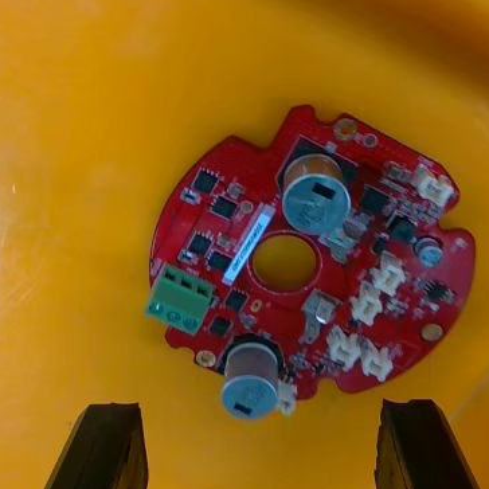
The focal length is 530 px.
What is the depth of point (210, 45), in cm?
12.8
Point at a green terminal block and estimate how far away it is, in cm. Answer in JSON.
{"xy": [180, 300], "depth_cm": 14.3}
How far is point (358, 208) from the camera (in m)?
0.142
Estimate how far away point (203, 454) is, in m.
0.194
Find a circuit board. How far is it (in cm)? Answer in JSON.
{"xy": [384, 280], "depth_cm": 14.2}
